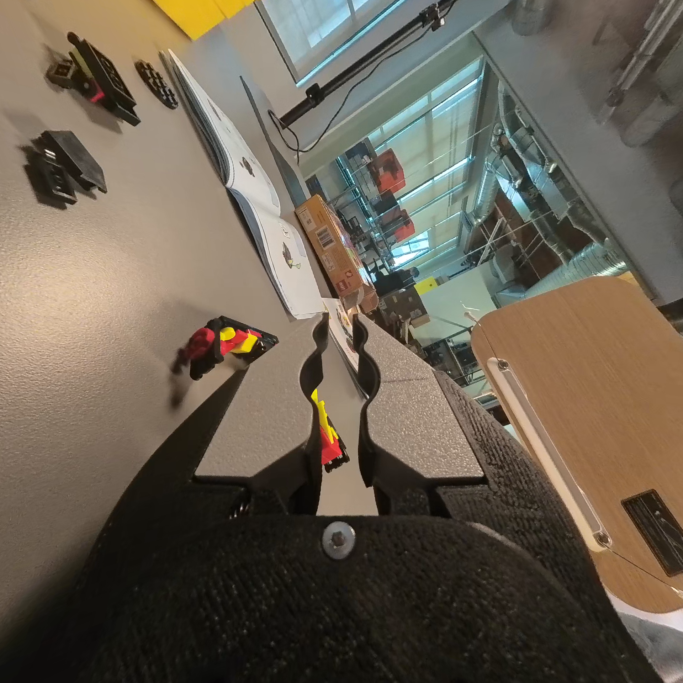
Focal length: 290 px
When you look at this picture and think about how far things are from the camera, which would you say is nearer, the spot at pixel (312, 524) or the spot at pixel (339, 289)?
the spot at pixel (312, 524)
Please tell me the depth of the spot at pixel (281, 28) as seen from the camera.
2419 mm
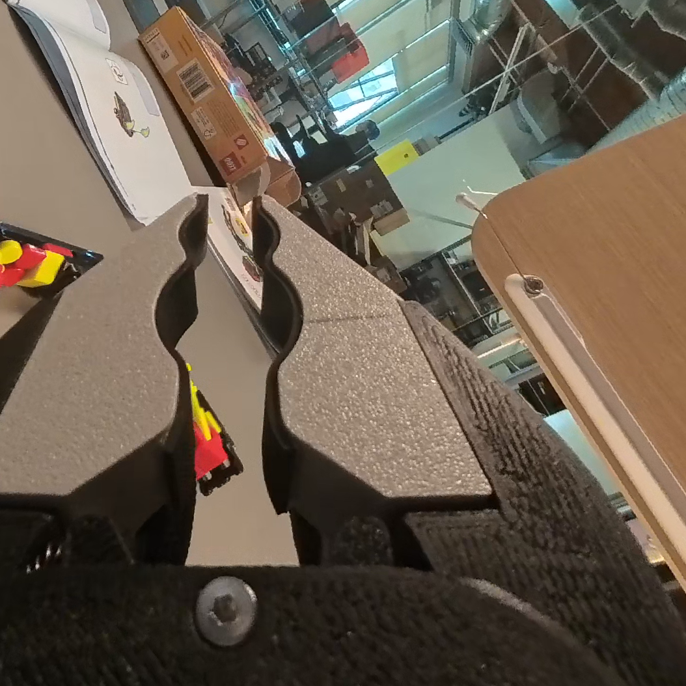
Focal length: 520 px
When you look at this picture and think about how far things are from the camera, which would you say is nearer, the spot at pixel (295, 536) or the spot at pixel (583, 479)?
the spot at pixel (583, 479)
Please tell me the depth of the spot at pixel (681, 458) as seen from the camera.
384 mm
